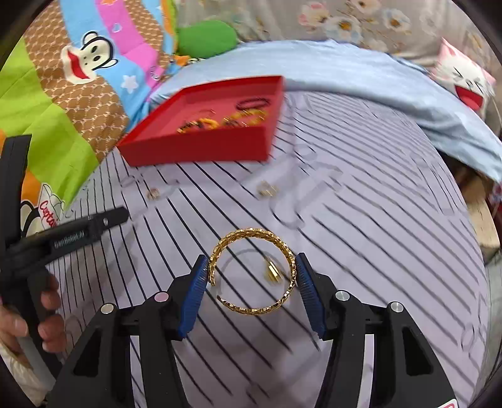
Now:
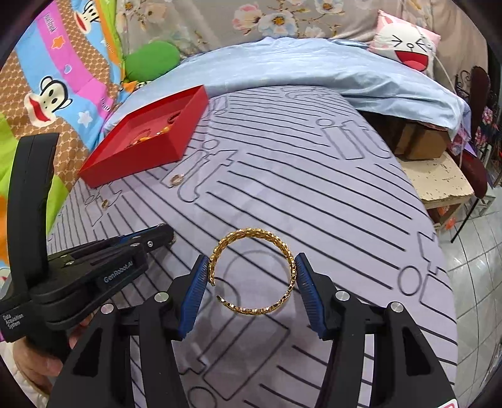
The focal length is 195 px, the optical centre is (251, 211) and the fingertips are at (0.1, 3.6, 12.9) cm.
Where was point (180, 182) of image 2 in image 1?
[270, 193]
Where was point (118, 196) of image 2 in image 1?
[173, 189]
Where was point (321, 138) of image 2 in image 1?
[413, 175]
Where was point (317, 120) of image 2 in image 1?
[410, 153]
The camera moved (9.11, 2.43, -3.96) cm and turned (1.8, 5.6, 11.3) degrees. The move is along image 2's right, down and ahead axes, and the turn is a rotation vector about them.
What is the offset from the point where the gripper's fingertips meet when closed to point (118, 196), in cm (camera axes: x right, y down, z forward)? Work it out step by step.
In image 1: (173, 189)
Lens distortion: too large to triangulate
Estimated depth ≈ 25.8 cm
Right of the camera ≈ -21.4 cm
Down from the camera ≈ -2.4 cm
From the fingertips = (right, down, depth) - fingertips = (-21.4, -2.4, 25.8) - (0.1, 3.6, 12.9) = (-21.5, -6.0, 12.9) cm
Between the fingers? no
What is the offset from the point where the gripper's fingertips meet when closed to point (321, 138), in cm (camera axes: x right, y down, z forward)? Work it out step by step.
In image 1: (413, 175)
Lens distortion: too large to triangulate
Estimated depth ≈ 23.7 cm
Right of the camera ≈ 9.3 cm
Down from the camera ≈ -9.7 cm
From the fingertips = (right, down, depth) - fingertips = (9.3, -9.7, 23.7) - (0.1, 3.6, 12.9) = (9.2, -13.3, 10.8) cm
Between the fingers? no
